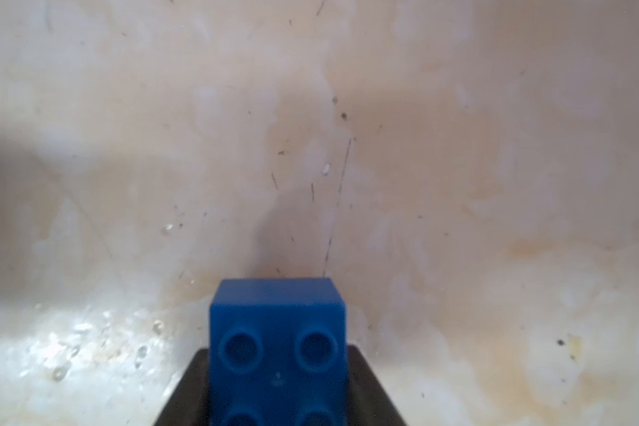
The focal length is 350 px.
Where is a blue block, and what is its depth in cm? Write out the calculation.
Location: (275, 320)
Edges: (209, 364), (347, 364)
Span in pixels = 347 − 209 = 138 px
Physical span ≈ 3.3 cm
Depth = focal length × physical span / span in pixels = 350 × 3.3 / 138 = 8.4 cm
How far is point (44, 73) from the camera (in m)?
0.107
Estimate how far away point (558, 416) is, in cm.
13.1
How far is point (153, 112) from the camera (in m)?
0.111
